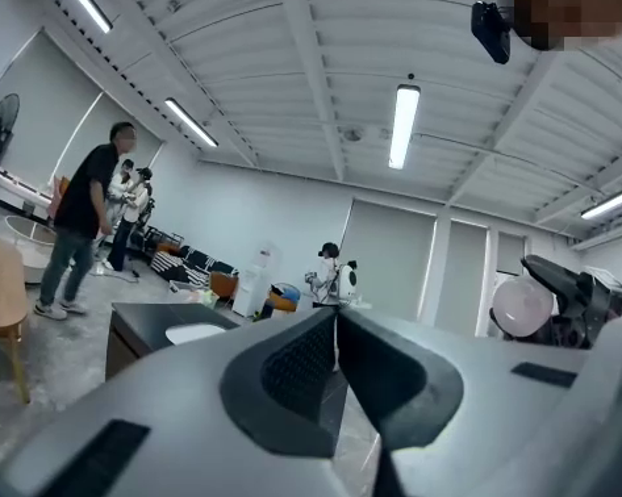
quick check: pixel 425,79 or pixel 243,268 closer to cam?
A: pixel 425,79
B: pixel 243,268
A: pixel 425,79
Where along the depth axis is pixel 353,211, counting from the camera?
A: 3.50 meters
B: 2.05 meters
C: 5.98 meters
A: 3.50 meters
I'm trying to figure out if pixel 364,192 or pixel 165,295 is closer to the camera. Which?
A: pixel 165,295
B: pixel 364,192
A: pixel 165,295
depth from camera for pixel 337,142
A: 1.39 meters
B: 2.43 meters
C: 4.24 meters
B: 2.43 meters
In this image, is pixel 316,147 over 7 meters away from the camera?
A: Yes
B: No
B: No
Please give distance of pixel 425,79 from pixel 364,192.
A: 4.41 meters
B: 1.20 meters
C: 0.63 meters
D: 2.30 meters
D: 2.30 meters
